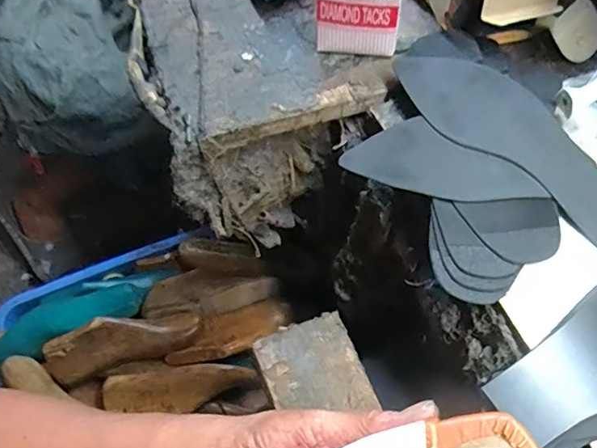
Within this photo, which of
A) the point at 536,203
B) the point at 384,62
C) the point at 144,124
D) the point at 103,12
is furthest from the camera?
the point at 103,12

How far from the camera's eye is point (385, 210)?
0.45 metres

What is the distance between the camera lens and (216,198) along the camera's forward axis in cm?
47.7

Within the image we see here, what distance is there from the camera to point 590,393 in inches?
11.86

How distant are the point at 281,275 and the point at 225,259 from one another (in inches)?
4.28

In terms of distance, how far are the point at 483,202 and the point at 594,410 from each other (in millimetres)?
161

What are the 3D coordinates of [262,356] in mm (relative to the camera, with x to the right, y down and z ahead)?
(-32, 120, 450)

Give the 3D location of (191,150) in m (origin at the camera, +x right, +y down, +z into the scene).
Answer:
(-0.091, -0.061, 0.444)

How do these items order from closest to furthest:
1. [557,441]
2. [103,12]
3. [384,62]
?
1. [557,441]
2. [384,62]
3. [103,12]

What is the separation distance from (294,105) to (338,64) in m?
0.07

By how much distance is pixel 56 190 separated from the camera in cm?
105.5

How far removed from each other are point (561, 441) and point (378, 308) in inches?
9.91

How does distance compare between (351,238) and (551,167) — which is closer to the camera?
(551,167)

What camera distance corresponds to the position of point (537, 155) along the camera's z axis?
0.39 m

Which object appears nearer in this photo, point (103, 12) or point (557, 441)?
point (557, 441)

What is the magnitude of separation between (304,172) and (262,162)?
0.201 feet

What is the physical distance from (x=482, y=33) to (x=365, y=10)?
0.12 meters

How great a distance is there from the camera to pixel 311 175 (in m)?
0.55

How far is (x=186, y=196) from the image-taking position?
0.46 m

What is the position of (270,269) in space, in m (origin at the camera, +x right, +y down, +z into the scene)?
(-0.043, 0.073, 0.792)

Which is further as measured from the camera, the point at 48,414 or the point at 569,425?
the point at 48,414

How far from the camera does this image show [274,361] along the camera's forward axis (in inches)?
17.68

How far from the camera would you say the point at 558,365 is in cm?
31.1
